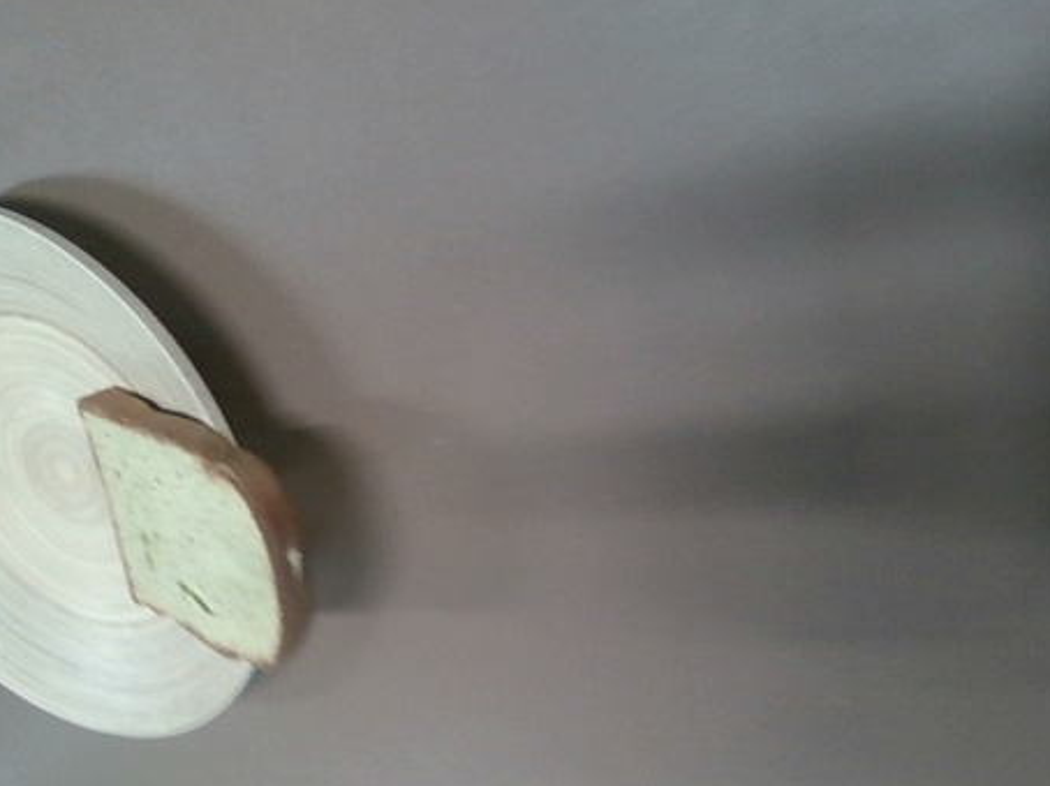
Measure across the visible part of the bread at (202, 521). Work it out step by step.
Physical span ≈ 11.4 cm
Edge pixels: (172, 414), (241, 657)
Span in the image = sqrt((241 - 172)^2 + (657 - 414)^2) = 253 px
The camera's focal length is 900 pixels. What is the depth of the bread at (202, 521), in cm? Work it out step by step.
Depth = focal length * physical span / span in the image = 900 * 11.4 / 253 = 40.6 cm
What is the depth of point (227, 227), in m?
0.391
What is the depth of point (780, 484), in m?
0.342
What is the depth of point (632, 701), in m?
0.415
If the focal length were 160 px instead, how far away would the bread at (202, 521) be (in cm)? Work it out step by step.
Depth = focal length * physical span / span in the image = 160 * 11.4 / 253 = 7.2 cm
